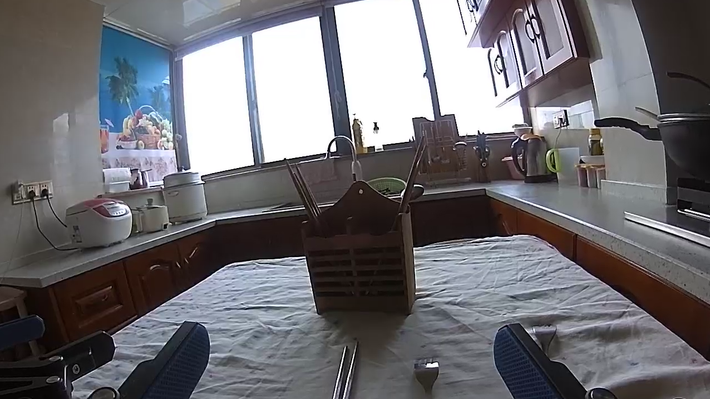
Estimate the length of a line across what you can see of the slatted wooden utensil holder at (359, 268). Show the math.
Real size ~ 19.1 cm
Opposite edges: (354, 182), (362, 310)
Size in the image = sqrt((362 - 354)**2 + (310 - 182)**2) = 128 px
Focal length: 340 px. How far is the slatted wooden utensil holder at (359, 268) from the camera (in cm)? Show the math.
Distance = focal length * real size / size in the image = 340 * 19.1 / 128 = 50.7 cm
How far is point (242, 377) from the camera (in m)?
0.335
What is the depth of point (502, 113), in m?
2.116
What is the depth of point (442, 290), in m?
0.519
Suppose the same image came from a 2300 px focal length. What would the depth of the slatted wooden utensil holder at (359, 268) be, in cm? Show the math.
Distance = focal length * real size / size in the image = 2300 * 19.1 / 128 = 343.2 cm
